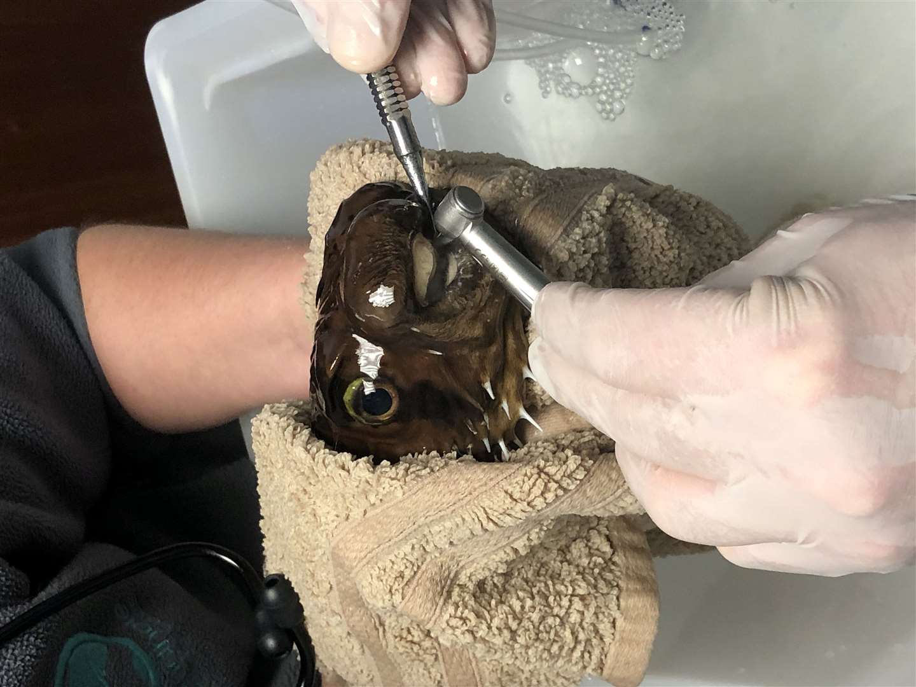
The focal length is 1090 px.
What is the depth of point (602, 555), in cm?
35.3
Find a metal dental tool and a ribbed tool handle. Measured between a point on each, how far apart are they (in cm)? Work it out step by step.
Metal dental tool: pixel (401, 126), depth ≈ 33.1 cm
Ribbed tool handle: pixel (387, 93), depth ≈ 33.8 cm
Difference in the image plane ≈ 1.2 cm
Depth difference = 33.8 − 33.1 = 0.7 cm
Distance = √(difference in the image plane² + depth difference²) = √(1.2² + 0.7²) = 1.4 cm
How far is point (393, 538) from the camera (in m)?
0.327
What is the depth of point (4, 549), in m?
0.400
